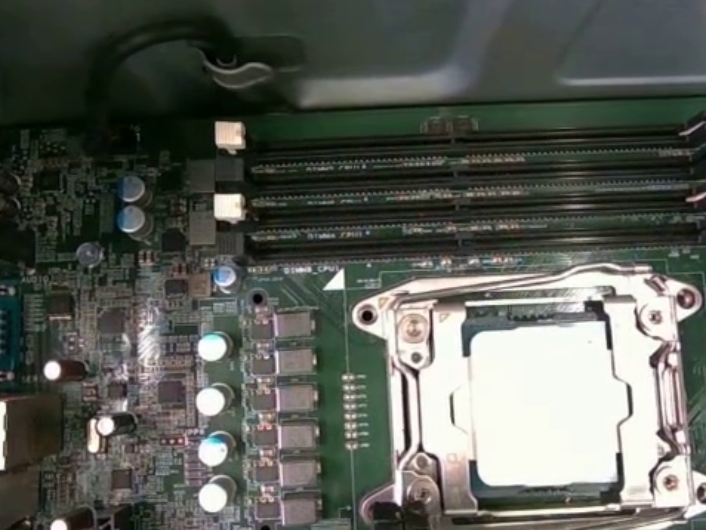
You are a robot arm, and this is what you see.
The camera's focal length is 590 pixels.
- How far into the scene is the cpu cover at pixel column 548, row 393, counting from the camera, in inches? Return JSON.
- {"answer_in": 6.3}
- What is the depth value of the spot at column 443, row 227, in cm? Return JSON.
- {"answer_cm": 17.4}
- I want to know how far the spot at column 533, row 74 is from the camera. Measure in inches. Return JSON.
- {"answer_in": 6.7}
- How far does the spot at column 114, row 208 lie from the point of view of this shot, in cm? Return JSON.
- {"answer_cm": 17.7}
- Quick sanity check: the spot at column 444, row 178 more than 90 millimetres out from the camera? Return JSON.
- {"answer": true}
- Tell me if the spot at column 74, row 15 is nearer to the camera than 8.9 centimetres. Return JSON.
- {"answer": false}
